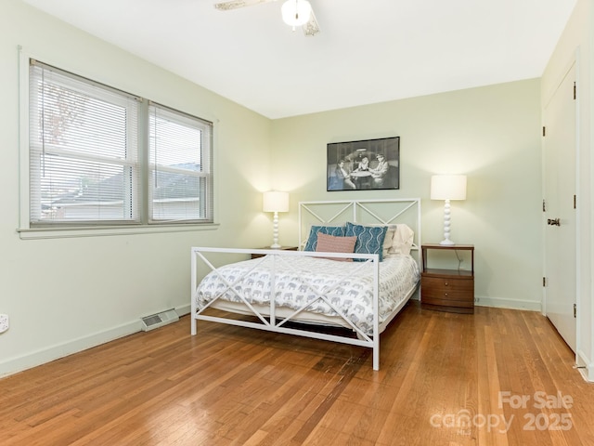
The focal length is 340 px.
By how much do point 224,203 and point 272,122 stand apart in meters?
1.68

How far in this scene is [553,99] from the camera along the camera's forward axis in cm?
304

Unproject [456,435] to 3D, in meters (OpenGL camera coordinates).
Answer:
(0.73, -0.98, -1.57)

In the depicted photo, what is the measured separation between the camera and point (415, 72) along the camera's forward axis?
3.47 m

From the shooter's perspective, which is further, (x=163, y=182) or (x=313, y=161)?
(x=313, y=161)

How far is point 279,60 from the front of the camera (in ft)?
10.5

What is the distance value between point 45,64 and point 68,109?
1.02 ft

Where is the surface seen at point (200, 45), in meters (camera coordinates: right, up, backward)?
(-0.82, 1.51, -2.91)

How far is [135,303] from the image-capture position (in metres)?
3.07

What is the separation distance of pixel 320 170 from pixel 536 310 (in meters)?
2.99

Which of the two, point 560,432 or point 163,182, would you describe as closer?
point 560,432

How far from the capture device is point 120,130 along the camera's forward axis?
2.97 meters

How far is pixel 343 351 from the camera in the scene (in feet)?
8.41

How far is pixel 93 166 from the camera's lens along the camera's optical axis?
2766 millimetres

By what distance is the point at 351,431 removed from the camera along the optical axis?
160cm

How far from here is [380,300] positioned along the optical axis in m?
2.43

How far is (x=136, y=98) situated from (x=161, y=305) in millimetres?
1942

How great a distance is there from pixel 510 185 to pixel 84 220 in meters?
4.18

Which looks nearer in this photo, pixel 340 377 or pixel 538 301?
pixel 340 377

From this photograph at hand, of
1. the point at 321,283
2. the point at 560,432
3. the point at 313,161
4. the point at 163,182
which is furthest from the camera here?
the point at 313,161

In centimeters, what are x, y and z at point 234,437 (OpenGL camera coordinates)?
(-29, -98, -157)

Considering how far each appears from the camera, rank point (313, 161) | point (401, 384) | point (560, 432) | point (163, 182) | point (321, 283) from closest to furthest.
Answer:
point (560, 432) → point (401, 384) → point (321, 283) → point (163, 182) → point (313, 161)

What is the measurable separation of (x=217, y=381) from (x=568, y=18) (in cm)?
353
